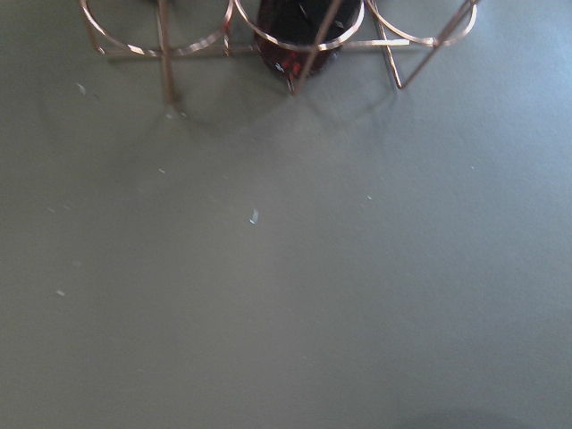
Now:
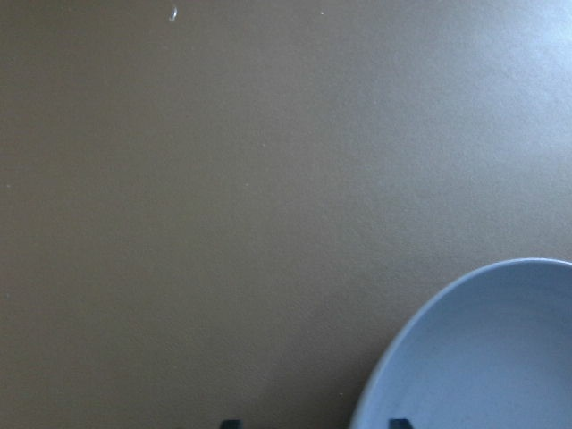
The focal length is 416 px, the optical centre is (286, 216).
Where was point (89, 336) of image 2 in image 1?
out of view
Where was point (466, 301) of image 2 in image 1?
out of view
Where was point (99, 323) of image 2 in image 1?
out of view
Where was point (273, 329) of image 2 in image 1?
out of view
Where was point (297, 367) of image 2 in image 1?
out of view
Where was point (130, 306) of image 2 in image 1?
out of view
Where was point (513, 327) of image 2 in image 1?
out of view
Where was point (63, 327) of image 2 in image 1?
out of view
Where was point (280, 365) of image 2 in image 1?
out of view
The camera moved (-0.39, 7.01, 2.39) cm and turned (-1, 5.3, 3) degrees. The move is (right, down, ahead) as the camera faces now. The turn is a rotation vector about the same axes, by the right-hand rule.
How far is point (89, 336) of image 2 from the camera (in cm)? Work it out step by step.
Same point in image 1: out of view, so can't triangulate
Depth ≈ 15.7 cm
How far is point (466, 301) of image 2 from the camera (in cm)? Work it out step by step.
Same point in image 1: out of view, so can't triangulate
Depth ≈ 20.4 cm
